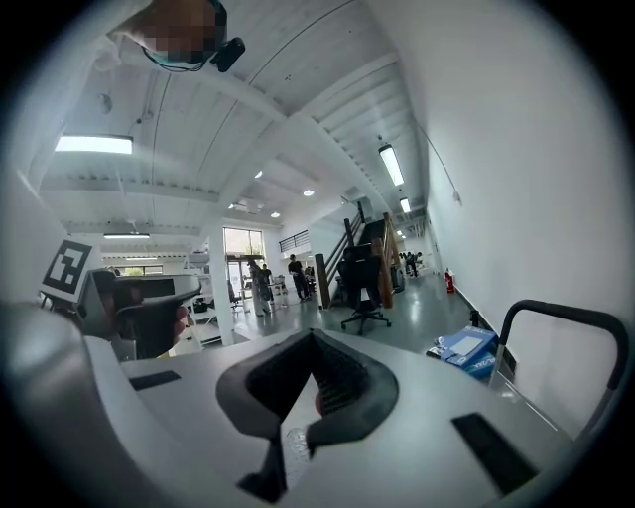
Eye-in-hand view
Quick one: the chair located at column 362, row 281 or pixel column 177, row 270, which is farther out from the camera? Pixel column 177, row 270
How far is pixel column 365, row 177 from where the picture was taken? 260 centimeters
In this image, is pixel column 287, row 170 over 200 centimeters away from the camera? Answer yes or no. Yes
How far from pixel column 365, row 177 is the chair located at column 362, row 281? 208 centimeters
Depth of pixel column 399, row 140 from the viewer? 179 centimeters
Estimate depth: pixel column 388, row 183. 304 centimeters
